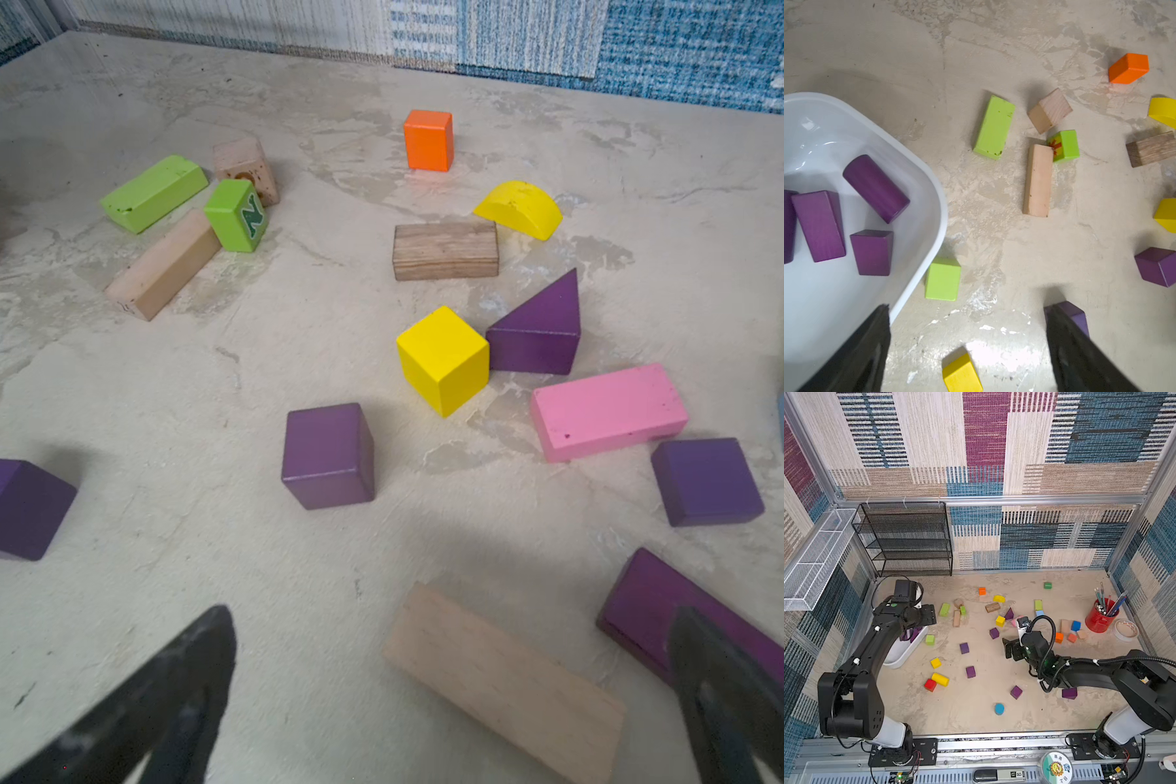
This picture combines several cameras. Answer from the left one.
The axial distance from the jaws to the wedge at <542, 329> is 12.4 cm.
The straight-line distance between the gripper tips and the plain wooden bar at <506, 680> is 6.0 cm.
Lining the jaws up with the wedge at <542, 329> requires a translation of 3.8 cm to the right and 2.3 cm up.
Lining my fingers up with the purple bar at <647, 596> takes a sideways move of 6.6 cm to the right.
